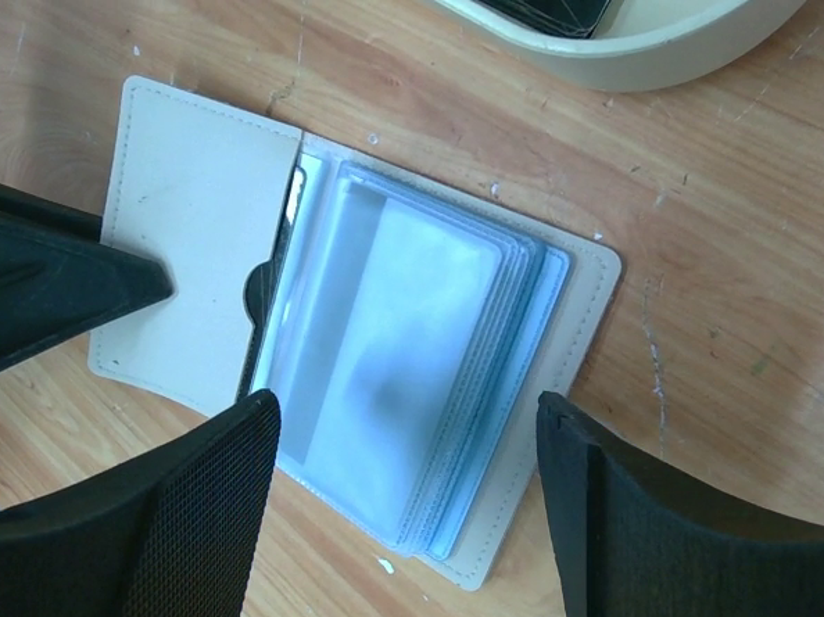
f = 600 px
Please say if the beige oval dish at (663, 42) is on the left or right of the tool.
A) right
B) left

A

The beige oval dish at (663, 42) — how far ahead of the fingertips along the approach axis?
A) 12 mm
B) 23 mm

A

